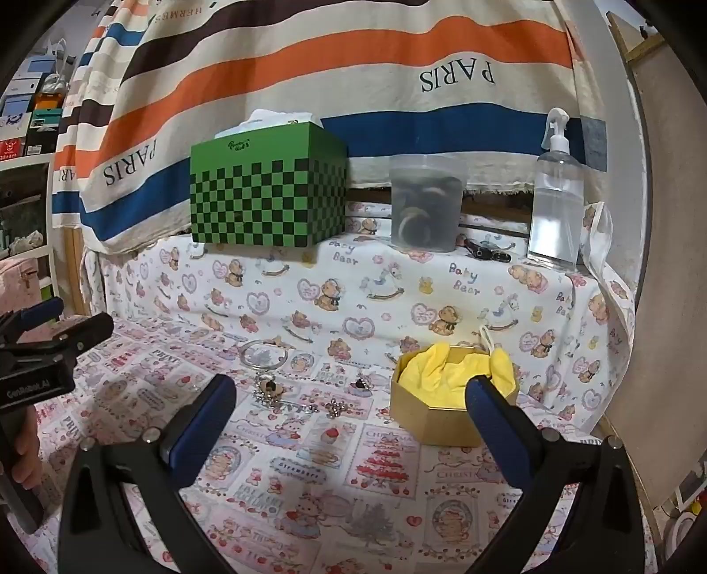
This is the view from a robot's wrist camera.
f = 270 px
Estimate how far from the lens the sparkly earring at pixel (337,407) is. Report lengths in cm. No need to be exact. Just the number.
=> 25
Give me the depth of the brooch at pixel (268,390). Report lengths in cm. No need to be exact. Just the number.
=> 27
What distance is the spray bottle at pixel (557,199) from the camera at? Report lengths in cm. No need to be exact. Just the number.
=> 24
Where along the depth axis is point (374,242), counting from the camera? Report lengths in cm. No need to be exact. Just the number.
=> 29
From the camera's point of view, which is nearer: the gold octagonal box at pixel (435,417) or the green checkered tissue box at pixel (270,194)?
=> gold octagonal box
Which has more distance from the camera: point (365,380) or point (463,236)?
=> point (463,236)
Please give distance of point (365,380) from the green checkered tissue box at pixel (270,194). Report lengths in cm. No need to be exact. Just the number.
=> 23
